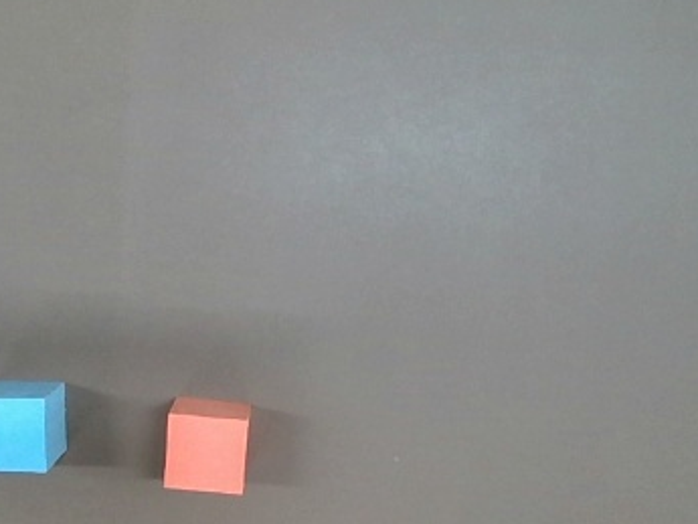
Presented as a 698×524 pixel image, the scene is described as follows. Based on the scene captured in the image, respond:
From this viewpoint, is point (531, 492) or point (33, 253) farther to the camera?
point (531, 492)

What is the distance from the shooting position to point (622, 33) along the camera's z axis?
0.651 metres

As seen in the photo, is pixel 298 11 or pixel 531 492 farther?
pixel 531 492

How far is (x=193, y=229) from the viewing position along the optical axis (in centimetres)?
62.7

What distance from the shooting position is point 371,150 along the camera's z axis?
637 mm

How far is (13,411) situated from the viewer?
558 mm

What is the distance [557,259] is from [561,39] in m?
0.171

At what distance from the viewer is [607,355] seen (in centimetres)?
66.6

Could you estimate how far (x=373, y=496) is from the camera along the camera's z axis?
654mm

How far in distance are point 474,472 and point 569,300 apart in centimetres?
16.3

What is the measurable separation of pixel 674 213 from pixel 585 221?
72mm

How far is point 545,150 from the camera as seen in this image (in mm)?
651

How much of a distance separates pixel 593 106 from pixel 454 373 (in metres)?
0.237

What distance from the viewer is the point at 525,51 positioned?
64.5 cm

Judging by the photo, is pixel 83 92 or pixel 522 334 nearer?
pixel 83 92

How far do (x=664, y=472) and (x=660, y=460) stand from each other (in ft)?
0.038

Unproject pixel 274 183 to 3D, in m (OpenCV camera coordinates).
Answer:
(-0.061, -0.061, 0.632)

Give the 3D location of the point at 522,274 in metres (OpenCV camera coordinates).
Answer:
(0.139, 0.012, 0.655)

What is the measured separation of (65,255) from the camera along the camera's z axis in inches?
24.34

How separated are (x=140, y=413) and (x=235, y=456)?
0.338 ft

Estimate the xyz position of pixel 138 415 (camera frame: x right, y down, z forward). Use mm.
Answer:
(-176, 128, 631)
